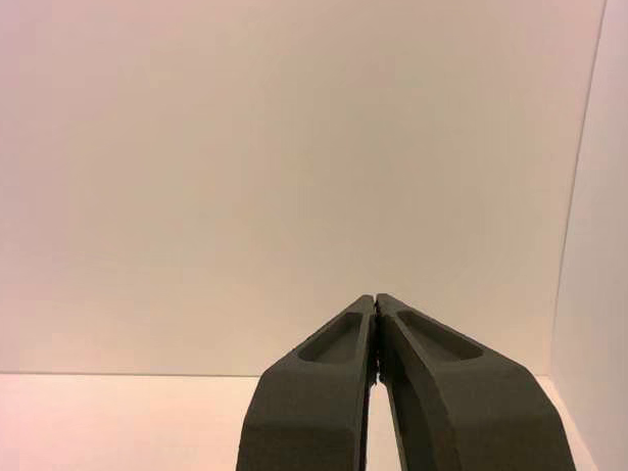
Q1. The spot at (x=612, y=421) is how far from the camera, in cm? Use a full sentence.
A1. Along the camera's viewing axis, the spot at (x=612, y=421) is 46.8 centimeters out.

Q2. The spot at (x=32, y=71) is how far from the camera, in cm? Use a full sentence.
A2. Along the camera's viewing axis, the spot at (x=32, y=71) is 53.7 centimeters out.

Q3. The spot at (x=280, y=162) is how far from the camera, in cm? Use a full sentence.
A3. Along the camera's viewing axis, the spot at (x=280, y=162) is 54.3 centimeters out.

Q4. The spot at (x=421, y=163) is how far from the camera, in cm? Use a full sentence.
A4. Along the camera's viewing axis, the spot at (x=421, y=163) is 52.8 centimeters out.

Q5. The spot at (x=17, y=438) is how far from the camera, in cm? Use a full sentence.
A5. Along the camera's viewing axis, the spot at (x=17, y=438) is 61.2 centimeters out.

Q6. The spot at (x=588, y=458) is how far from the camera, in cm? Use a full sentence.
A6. Along the camera's viewing axis, the spot at (x=588, y=458) is 50.4 centimeters out.

